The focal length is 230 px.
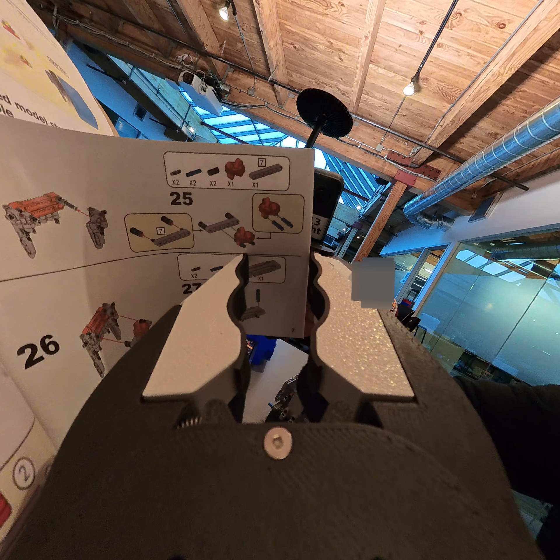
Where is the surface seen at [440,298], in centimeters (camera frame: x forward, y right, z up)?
(367.4, 251.1, -29.4)

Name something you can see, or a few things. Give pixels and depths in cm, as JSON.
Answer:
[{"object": "raised booklet page", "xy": [151, 212], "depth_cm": 13.3}]

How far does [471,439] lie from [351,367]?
29 millimetres

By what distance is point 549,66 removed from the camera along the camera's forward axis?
2057mm

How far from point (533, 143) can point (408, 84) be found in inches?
68.64

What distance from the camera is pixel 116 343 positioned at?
4.65 inches

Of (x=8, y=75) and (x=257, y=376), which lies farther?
(x=257, y=376)

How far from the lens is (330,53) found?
2.99 meters

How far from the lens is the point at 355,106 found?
10.986 ft

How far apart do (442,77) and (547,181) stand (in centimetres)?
168.3

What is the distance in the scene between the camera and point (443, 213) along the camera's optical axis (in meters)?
4.88

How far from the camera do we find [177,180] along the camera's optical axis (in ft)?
0.42

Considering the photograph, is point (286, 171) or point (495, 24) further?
point (495, 24)

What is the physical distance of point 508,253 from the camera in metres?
2.82

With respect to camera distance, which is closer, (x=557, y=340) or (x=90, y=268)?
(x=90, y=268)

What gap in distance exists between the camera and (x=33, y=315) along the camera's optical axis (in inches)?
3.29

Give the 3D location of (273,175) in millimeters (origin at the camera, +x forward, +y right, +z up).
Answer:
(130, -4, 58)

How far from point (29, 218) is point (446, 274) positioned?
4.71 metres
